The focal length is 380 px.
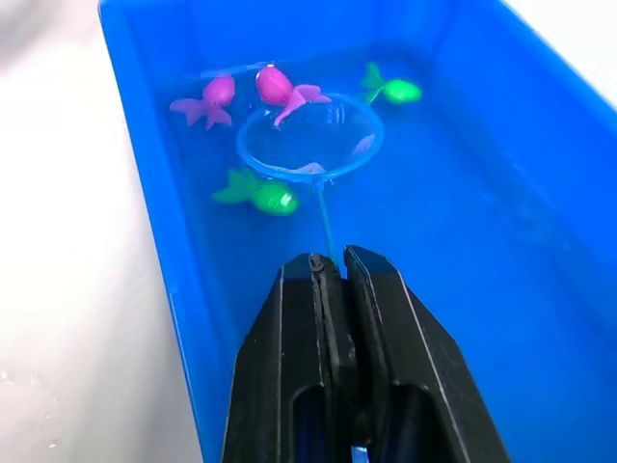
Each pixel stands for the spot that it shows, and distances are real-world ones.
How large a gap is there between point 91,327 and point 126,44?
0.14m

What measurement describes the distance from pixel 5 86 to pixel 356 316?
0.33 metres

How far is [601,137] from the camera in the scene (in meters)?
0.17

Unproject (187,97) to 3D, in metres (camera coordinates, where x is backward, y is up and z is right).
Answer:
(-0.229, 0.080, -0.074)

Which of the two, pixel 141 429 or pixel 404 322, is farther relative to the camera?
pixel 141 429

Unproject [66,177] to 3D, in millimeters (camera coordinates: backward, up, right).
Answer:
(-233, 32, -151)

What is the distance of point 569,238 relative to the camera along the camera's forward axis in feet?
0.60

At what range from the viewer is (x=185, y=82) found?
0.23 meters

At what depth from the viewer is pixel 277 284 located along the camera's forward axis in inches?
2.82

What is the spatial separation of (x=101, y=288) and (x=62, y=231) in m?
0.05

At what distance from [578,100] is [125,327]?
0.793 feet

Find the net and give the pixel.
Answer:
(310, 140)

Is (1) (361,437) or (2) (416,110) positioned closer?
(1) (361,437)

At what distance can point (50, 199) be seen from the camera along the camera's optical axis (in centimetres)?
22.5

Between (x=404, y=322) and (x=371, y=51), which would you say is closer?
(x=404, y=322)

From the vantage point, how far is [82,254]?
0.680 feet

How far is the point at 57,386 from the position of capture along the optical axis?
17.2 cm

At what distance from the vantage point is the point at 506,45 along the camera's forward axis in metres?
0.20

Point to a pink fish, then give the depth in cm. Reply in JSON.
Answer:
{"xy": [280, 87], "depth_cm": 21.0}
